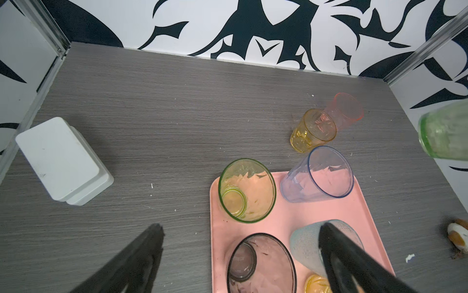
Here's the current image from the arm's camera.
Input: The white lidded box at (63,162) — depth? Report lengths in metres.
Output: About 0.270 m
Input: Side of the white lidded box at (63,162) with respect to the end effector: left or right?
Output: Left
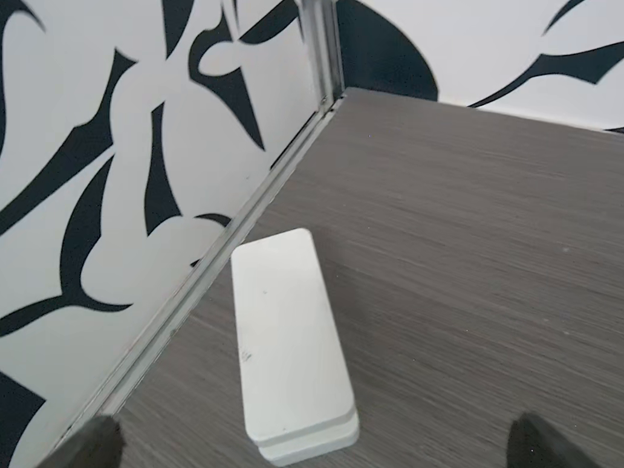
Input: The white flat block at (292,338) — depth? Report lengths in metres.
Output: About 0.271 m
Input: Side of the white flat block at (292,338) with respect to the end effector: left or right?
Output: Left
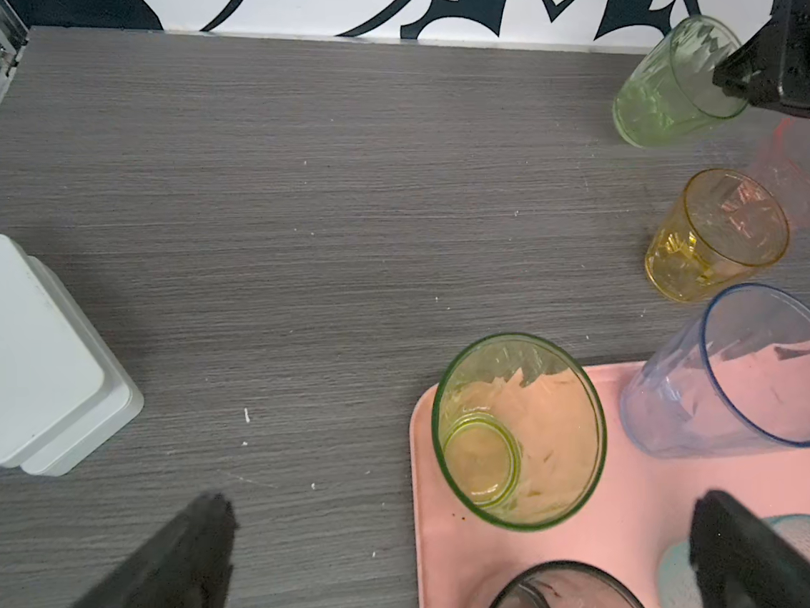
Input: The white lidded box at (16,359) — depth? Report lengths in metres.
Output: About 0.292 m
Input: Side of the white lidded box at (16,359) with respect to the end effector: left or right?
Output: Left
